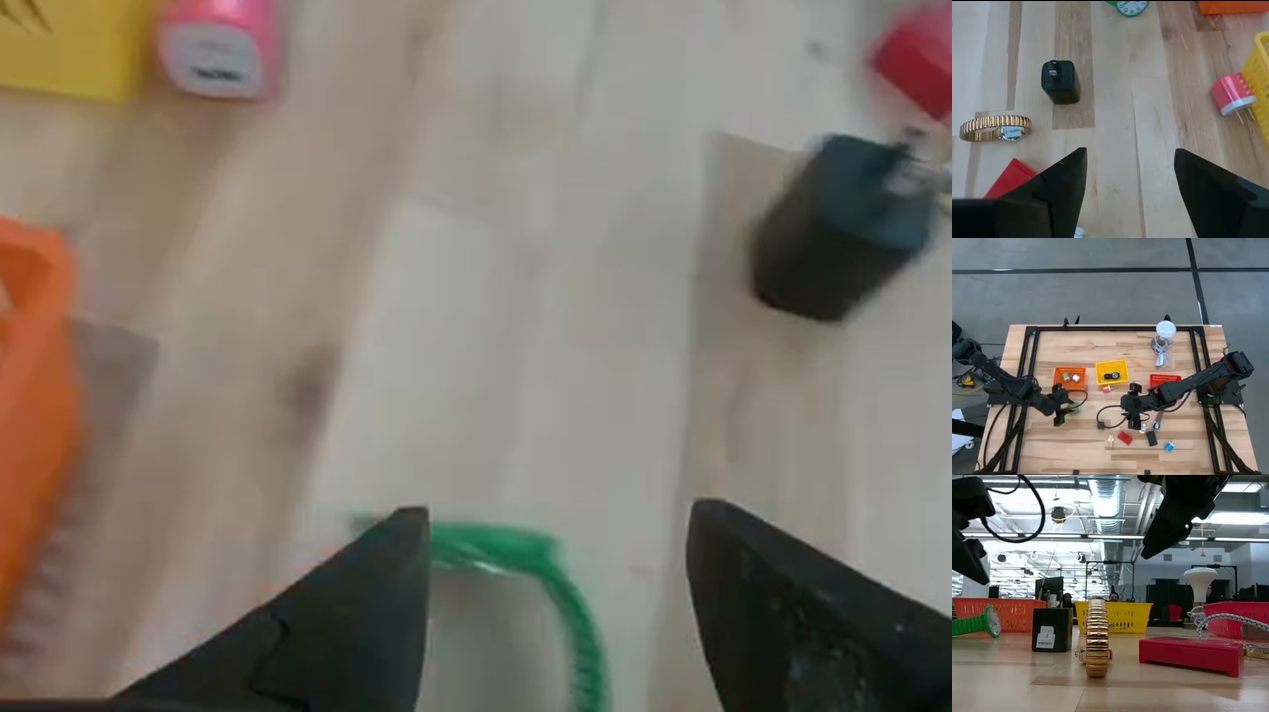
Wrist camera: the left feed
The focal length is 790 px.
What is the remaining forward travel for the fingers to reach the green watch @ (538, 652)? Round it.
5 cm
